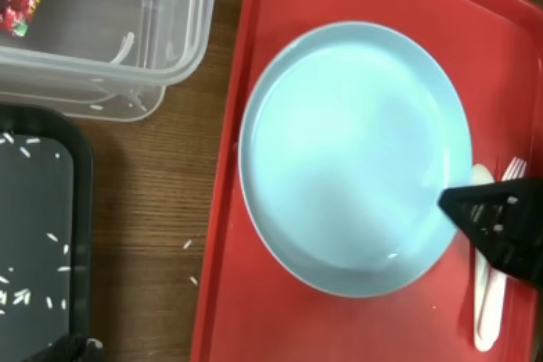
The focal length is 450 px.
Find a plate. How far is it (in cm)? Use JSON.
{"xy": [356, 143], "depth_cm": 32.2}
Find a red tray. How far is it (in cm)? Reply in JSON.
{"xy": [301, 351], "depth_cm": 30.9}
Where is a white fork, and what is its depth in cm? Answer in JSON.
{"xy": [492, 307], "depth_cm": 37.6}
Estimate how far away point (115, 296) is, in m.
0.257
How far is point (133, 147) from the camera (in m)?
0.259
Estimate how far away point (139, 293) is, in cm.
26.3
